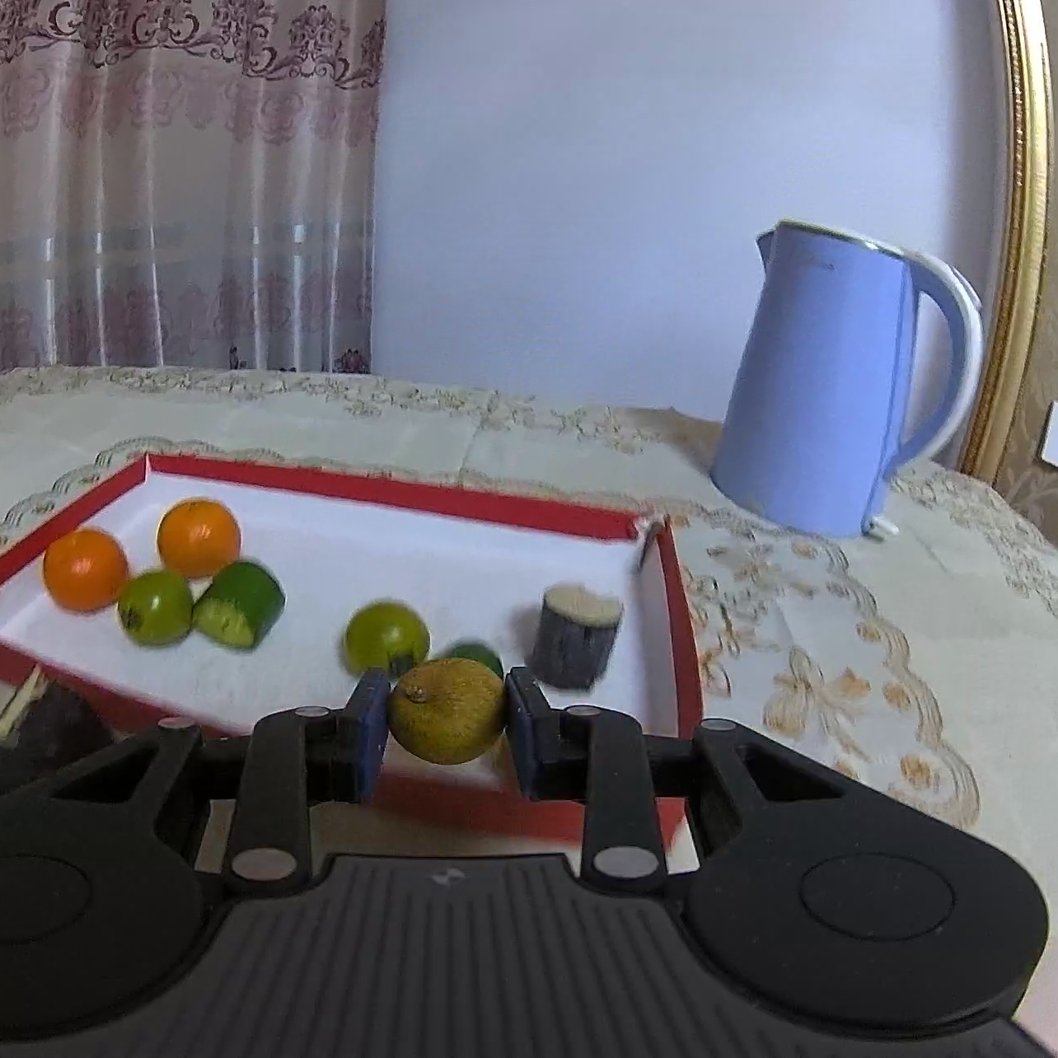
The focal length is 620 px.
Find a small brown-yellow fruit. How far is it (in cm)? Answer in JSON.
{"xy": [448, 710], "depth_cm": 11.9}
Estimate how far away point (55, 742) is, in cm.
16.8
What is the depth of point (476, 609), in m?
0.300
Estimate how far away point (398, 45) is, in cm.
102.8
